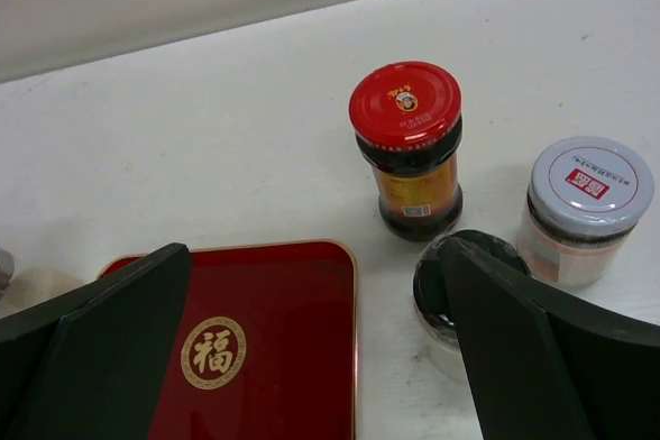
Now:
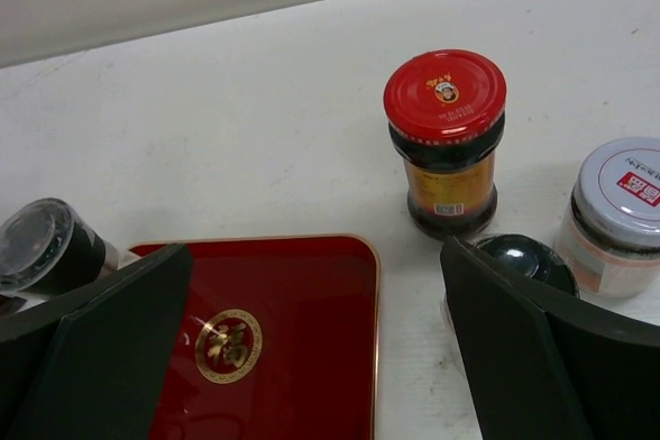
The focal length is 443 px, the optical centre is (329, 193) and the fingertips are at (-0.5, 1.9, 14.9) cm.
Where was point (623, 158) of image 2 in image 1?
[570, 156]
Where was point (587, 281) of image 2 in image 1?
[547, 271]
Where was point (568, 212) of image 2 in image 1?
[525, 208]
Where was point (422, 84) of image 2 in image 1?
[384, 95]
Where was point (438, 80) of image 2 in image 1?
[398, 90]
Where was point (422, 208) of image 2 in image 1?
[392, 211]
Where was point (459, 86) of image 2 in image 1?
[418, 95]
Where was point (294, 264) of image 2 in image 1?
[275, 270]
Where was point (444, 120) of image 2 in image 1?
[405, 128]
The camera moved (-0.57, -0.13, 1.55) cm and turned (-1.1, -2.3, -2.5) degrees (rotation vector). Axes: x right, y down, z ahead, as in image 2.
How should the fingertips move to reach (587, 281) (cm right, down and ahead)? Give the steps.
In image 1: (547, 271)
Lens distortion: small
With the camera's turn undone = (547, 271) rotated by (1.1, 2.3, 2.5) degrees = (565, 274)
Disparity in x = 565 - 587 = -22 px
Pixels from centre = 565 - 329 = 236 px
Depth = (focal length × move right - pixels from centre × move ahead) / disparity = (443 × (-0.57) - 236 × 1.55) / (-22) = (-252.51 - 365.8) / (-22) = -618.31 / (-22) = 28.1 cm
Right of the camera ≈ 16.6 cm
Down from the camera ≈ 5.6 cm
Offset = (right, down, depth) - fingertips = (16.6, 5.6, 28.1) - (-0.5, 1.9, 14.9) = (17.1, 3.7, 13.2) cm
Would closing now pinch that exact spot? no
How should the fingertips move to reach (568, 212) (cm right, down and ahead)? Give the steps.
In image 1: (525, 208)
Lens distortion: small
With the camera's turn undone = (525, 208) rotated by (1.1, 2.3, 2.5) degrees = (546, 209)
Disparity in x = 546 - 568 = -22 px
Pixels from centre = 546 - 329 = 217 px
Depth = (focal length × move right - pixels from centre × move ahead) / disparity = (443 × (-0.57) - 217 × 1.55) / (-22) = (-252.51 - 336.35) / (-22) = -588.86 / (-22) = 26.8 cm
Right of the camera ≈ 14.6 cm
Down from the camera ≈ 1.2 cm
Offset = (right, down, depth) - fingertips = (14.6, 1.2, 26.8) - (-0.5, 1.9, 14.9) = (15.1, -0.7, 11.9) cm
Would closing now pinch that exact spot? no
